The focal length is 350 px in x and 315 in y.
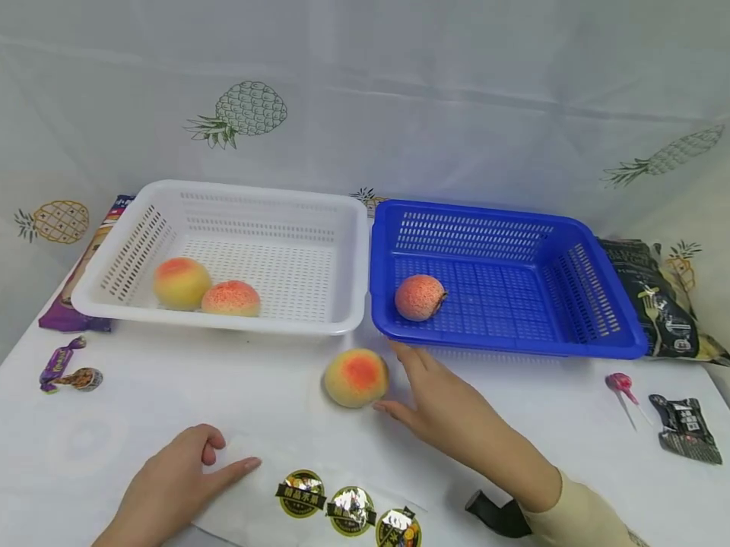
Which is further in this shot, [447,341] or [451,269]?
[451,269]

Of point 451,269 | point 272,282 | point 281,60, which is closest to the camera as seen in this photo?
point 281,60

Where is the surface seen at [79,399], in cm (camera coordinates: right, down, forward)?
(-35.5, 17.3, 41.4)

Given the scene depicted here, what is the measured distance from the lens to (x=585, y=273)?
553 mm

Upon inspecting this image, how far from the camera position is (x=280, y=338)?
0.49 meters

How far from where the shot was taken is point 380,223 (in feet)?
1.71

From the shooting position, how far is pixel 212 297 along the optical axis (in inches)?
17.49

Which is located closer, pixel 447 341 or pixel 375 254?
pixel 447 341

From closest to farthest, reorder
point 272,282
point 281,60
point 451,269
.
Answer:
point 281,60
point 272,282
point 451,269

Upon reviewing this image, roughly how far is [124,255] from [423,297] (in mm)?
416

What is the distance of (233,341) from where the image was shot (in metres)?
0.48

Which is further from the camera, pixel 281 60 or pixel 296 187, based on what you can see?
pixel 296 187

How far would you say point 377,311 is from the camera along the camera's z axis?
431 mm

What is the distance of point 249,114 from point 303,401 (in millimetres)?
437

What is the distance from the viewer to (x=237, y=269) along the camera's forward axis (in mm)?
559

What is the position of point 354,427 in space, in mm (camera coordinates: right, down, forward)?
(-14, 216, 437)

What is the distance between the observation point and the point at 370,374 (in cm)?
40.8

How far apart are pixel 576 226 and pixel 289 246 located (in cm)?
47.0

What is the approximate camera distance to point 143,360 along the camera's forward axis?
45.8cm

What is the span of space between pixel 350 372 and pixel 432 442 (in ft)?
0.40

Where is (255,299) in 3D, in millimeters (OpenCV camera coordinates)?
(-150, 40, 466)

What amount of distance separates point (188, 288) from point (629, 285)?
2.164ft

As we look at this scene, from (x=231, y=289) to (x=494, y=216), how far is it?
0.43 metres
